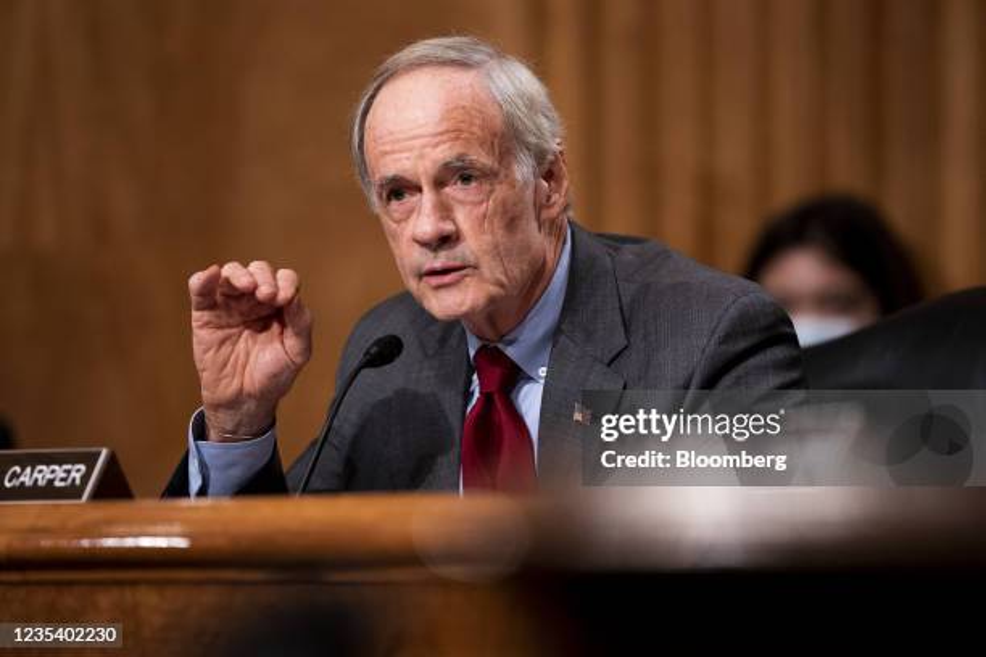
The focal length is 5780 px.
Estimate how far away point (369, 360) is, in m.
4.510
